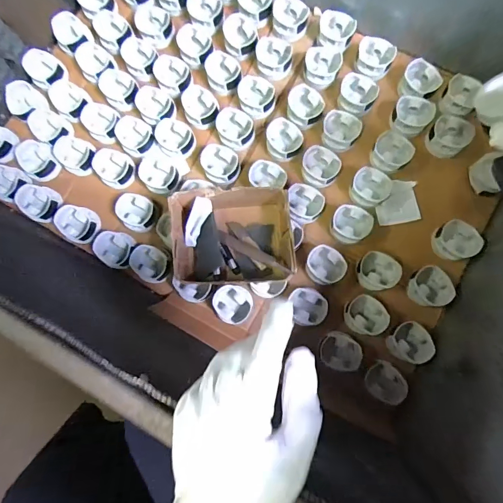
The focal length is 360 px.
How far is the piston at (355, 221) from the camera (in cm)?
74.5
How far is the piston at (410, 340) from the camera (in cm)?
69.1
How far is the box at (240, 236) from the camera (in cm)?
68.4
